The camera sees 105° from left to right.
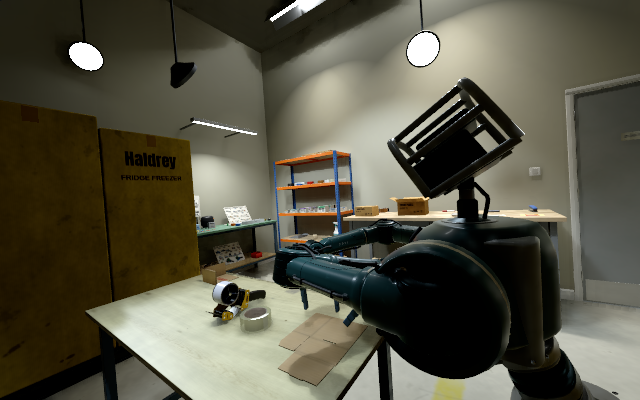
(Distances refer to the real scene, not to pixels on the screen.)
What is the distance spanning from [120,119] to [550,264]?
12.602 ft

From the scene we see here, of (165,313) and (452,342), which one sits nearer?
(452,342)

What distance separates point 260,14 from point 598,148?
4.444 metres

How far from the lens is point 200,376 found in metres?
0.626

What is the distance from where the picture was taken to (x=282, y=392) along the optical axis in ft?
1.827

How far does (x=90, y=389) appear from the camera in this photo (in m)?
1.654

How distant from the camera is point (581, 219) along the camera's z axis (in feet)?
7.756

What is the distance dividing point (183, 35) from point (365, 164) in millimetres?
3219

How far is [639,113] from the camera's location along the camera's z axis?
2.126 m

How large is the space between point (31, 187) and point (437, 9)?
4.179 meters

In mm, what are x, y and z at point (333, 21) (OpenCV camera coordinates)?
(208, -2749, 3788)

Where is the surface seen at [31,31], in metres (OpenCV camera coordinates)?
(-2.765, -1.615, 2.357)

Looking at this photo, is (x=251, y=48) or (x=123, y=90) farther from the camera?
(x=251, y=48)

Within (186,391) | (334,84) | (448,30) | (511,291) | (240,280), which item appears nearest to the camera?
(511,291)

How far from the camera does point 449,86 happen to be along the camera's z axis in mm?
2938

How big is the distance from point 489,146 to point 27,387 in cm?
429.8

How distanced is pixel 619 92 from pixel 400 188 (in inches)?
82.83

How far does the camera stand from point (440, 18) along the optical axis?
2.953 meters

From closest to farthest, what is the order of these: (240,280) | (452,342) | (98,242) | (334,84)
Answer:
(452,342) → (240,280) → (98,242) → (334,84)

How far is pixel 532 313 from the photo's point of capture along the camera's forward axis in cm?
37.5

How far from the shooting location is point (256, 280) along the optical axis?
133.8 centimetres

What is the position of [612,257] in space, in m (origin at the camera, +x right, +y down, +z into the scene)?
(2.691, 0.529, 2.262)
